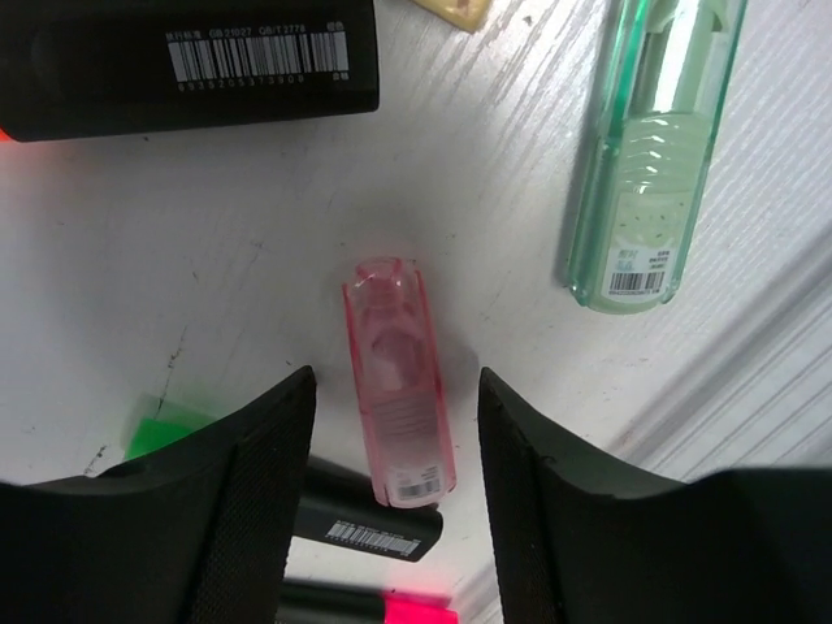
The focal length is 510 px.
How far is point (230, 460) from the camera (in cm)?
8.0
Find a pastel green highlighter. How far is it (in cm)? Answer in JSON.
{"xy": [654, 143], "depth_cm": 10.8}
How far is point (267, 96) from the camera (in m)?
0.10
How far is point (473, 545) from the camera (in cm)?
19.9
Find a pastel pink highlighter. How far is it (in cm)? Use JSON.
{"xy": [398, 403], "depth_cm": 13.8}
